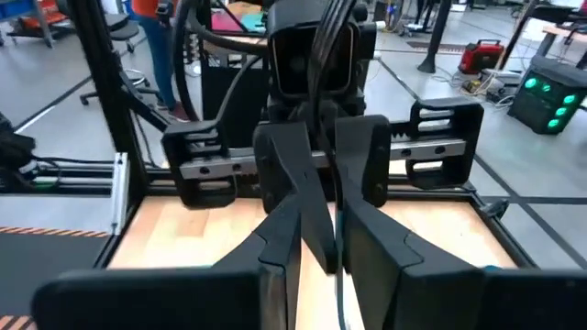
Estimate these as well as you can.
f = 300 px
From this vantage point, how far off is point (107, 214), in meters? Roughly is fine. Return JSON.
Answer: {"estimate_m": 0.6}
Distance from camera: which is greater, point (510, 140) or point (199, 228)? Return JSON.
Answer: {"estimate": "point (510, 140)"}
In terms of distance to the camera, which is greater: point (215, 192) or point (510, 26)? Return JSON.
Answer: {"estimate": "point (510, 26)"}
